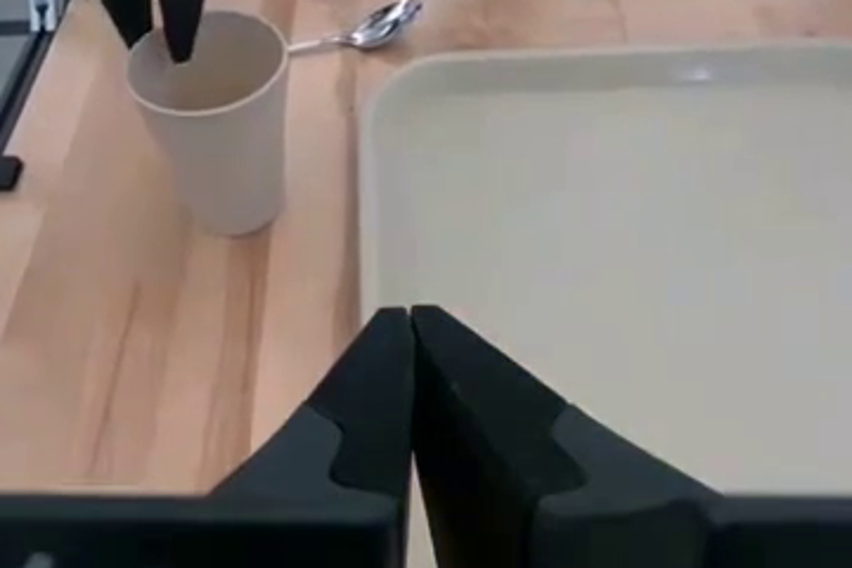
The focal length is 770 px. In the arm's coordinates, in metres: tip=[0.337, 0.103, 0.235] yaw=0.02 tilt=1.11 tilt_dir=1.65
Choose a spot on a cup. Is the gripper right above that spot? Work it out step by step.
Cup: pixel (209, 119)
Where the gripper would land: below the picture
Offset right in the picture ≈ -0.081 m
Offset up in the picture ≈ 0.205 m
Picture right, in the arm's axes = (cos(yaw), sin(yaw)) = (cos(0.02), sin(0.02)) = (1.000, 0.020)
Picture up, in the arm's axes = (-sin(yaw), cos(yaw)) = (-0.020, 1.000)
Move = offset right · picture right + offset up · picture up = -0.081 · (1.000, 0.020) + 0.205 · (-0.020, 1.000) = (-0.085, 0.203) m
New position = tip + move = (0.337, 0.103) + (-0.085, 0.203) = (0.252, 0.306) m
Length of the move = √((-0.085)² + 0.203²) = 0.220 m
Lined up (within 0.02 m)? 0.220 ≥ 0.02, so no
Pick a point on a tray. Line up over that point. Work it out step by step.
Tray: pixel (753, 249)
Where the gripper would land: below the picture
Offset right in the picture ≈ 0.183 m
Offset up in the picture ≈ 0.191 m
Picture right, in the arm's axes = (cos(yaw), sin(yaw)) = (cos(0.02), sin(0.02)) = (1.000, 0.020)
Picture up, in the arm's axes = (-sin(yaw), cos(yaw)) = (-0.020, 1.000)
Move = offset right · picture right + offset up · picture up = 0.183 · (1.000, 0.020) + 0.191 · (-0.020, 1.000) = (0.179, 0.195) m
New position = tip + move = (0.337, 0.103) + (0.179, 0.195) = (0.516, 0.298) m
Length of the move = √(0.179² + 0.195²) = 0.265 m
Already lined up (within 0.02 m)? 0.265 ≥ 0.02, so no
